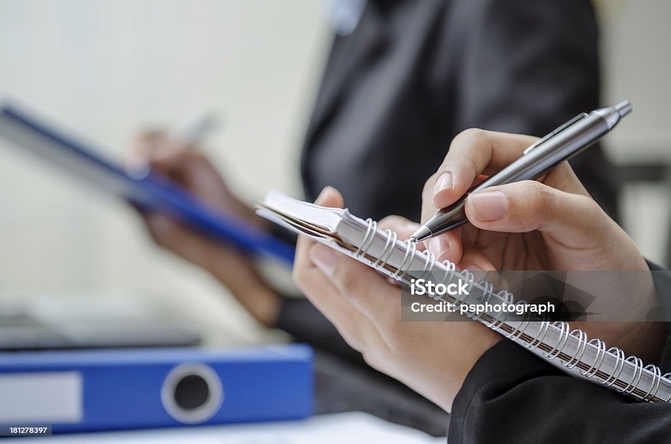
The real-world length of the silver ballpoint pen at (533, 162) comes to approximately 13.2 cm.
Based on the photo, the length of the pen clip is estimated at 4.0 cm.
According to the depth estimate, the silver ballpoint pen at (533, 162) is 46.9 cm from the camera.
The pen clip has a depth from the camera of 48.0 cm.
